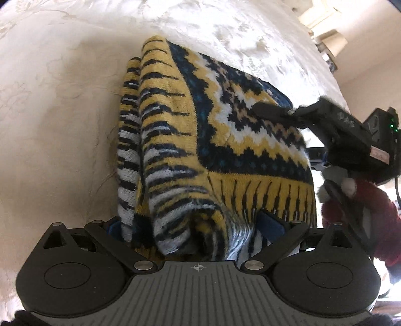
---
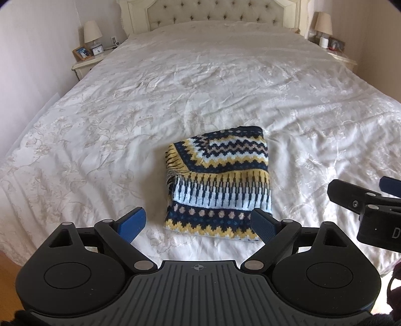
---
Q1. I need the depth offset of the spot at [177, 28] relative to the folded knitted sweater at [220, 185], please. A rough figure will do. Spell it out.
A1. seven hundred twenty-one millimetres

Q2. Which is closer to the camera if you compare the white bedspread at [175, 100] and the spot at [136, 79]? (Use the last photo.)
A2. the white bedspread at [175, 100]

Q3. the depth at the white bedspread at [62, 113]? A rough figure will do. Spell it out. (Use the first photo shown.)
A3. ninety-nine millimetres

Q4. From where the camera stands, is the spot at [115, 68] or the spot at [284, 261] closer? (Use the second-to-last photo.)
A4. the spot at [284, 261]

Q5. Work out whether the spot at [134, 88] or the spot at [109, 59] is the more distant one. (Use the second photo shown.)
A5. the spot at [109, 59]

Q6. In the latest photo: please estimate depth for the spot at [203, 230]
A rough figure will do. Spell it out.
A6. two hundred ninety millimetres

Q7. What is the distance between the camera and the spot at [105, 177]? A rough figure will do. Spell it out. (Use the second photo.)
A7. three hundred seventy-three millimetres

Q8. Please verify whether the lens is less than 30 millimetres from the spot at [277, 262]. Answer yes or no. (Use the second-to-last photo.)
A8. no

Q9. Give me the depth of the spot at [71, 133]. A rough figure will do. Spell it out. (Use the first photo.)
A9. one hundred one millimetres

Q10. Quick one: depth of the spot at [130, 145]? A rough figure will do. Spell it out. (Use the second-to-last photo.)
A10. one hundred twelve millimetres

